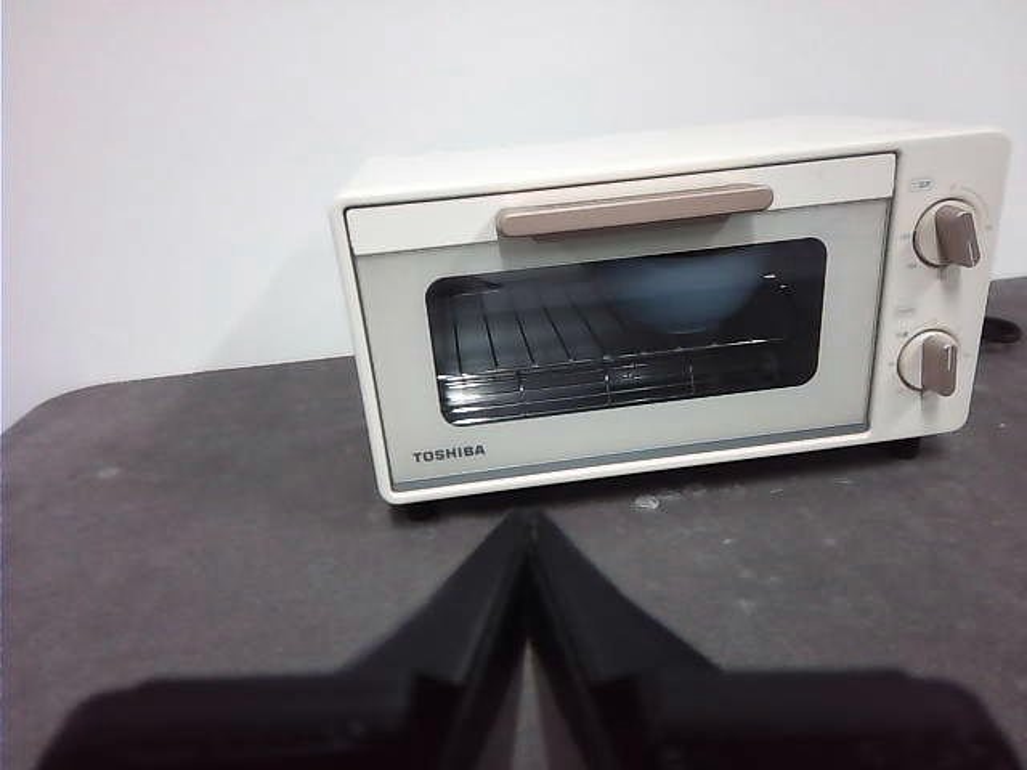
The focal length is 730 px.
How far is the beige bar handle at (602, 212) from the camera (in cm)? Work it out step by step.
True size ≈ 13.7 cm
Edges: (496, 224), (772, 195)
Size in the image = √((772 − 496)² + (224 − 195)²) = 278 px
Depth = focal length × true size ÷ size in the image = 730 × 13.7 ÷ 278 = 36.0 cm
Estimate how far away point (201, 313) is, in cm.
71.8
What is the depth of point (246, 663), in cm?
35.3
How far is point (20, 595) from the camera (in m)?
0.415
